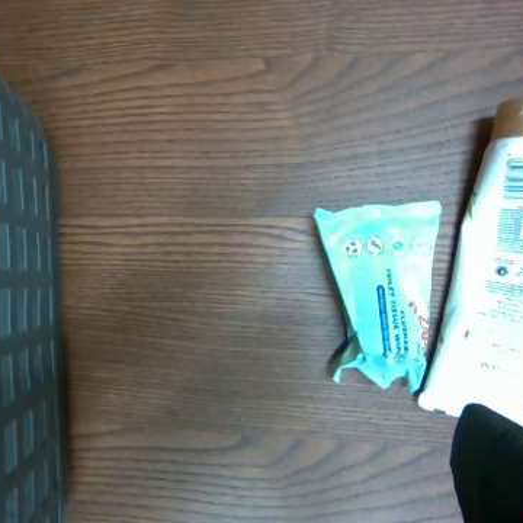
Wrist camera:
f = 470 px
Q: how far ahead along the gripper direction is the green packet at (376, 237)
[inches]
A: Close to 8.7 in.
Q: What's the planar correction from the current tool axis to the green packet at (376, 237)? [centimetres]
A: You'd move 12.1 cm to the right and 5.1 cm down.
